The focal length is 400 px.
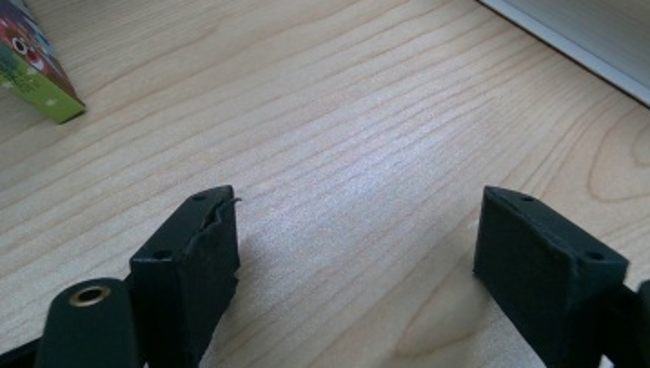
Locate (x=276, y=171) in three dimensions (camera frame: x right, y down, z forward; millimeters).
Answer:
(-15, -4, 119)

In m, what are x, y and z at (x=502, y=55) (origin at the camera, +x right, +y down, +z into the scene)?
(0.065, -0.047, 0.146)

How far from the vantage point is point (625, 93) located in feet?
0.450

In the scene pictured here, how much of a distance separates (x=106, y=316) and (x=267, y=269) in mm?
50

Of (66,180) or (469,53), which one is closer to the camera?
(66,180)

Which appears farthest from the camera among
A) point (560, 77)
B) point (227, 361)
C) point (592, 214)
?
point (560, 77)

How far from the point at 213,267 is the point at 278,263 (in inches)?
1.20

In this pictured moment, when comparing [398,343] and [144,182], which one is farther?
[144,182]

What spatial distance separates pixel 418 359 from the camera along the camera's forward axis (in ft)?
0.305

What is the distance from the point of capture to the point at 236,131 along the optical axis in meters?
0.126

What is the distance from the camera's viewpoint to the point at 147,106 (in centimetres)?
13.1

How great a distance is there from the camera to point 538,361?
3.67 inches

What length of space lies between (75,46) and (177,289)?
0.127 m

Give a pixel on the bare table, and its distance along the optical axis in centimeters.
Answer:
[356,272], 10.3 centimeters

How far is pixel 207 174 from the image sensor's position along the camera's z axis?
0.118 m

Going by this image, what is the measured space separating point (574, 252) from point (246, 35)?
0.129 metres

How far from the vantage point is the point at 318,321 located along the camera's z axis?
0.097m

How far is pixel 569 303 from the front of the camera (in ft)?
0.204
